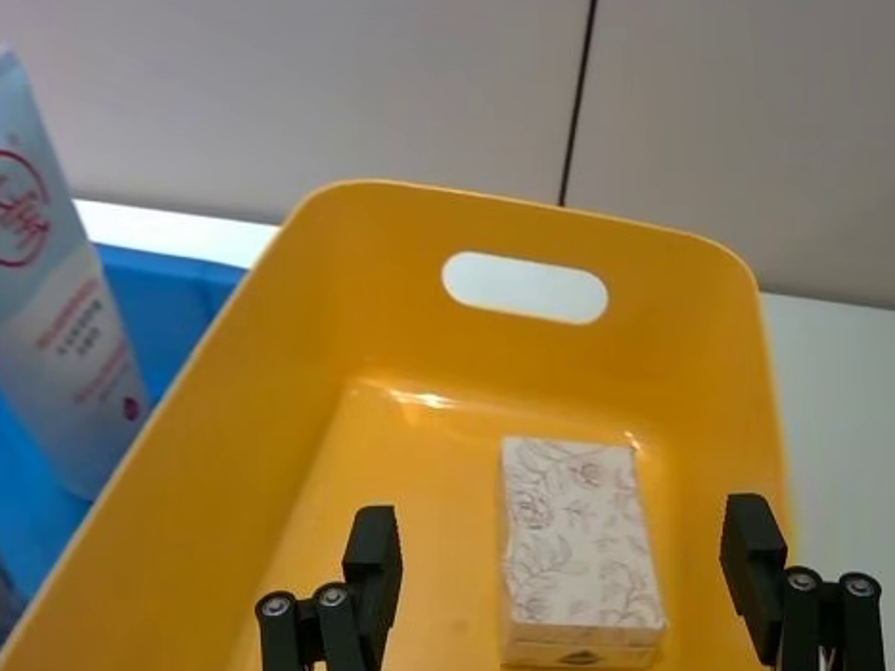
**is the cream floral carton over 2.8 centimeters wide
a) Yes
b) No**
a

**Sanity check: how long is the cream floral carton really?
a) 17.5 centimeters
b) 29.3 centimeters
c) 10.5 centimeters
d) 6.2 centimeters**
c

**How far apart, point to point, are the cream floral carton @ column 579, row 608 and the red circular logo @ column 4, row 198?
a) 16.9 centimeters
b) 25.1 centimeters**
b

